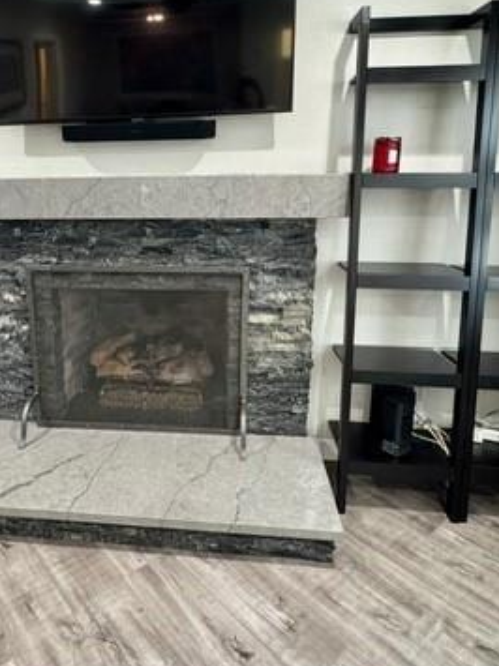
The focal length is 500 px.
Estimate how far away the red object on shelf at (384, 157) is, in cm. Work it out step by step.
Endpoints: (386, 136), (386, 173)
Actual span: about 13.6 cm
Apparent span = 173 - 136 = 37 px
Depth = focal length * actual span / apparent span = 500 * 13.6 / 37 = 183.8 cm
